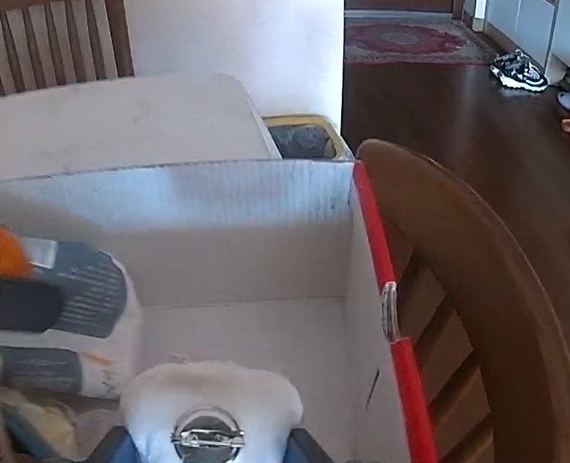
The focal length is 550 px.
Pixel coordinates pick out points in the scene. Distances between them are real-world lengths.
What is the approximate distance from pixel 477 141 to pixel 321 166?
69.78 inches

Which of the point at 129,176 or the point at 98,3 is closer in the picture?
the point at 129,176

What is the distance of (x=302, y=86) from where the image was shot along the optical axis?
1289 millimetres

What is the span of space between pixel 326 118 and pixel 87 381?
3.766 feet

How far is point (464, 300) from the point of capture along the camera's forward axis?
35.8 cm

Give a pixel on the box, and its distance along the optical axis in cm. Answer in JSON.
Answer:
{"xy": [244, 237], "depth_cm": 29.5}

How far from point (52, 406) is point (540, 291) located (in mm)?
274

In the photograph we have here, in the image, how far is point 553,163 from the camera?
179.4cm

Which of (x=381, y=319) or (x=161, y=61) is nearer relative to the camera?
(x=381, y=319)

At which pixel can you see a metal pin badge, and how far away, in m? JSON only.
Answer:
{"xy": [213, 438], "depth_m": 0.114}

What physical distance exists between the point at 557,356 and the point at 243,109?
1.193ft

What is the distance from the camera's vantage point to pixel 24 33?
104.4 cm

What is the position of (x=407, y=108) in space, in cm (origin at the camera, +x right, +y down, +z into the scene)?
(47.0, -47.3, 202.3)

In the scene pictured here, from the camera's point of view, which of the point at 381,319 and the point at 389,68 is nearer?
the point at 381,319

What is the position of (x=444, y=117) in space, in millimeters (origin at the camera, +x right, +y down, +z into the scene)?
(608, -441, 1990)

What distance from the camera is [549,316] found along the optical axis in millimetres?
283

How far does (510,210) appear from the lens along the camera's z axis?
63.41 inches

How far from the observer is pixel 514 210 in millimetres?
1604

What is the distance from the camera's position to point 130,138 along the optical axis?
1.583ft
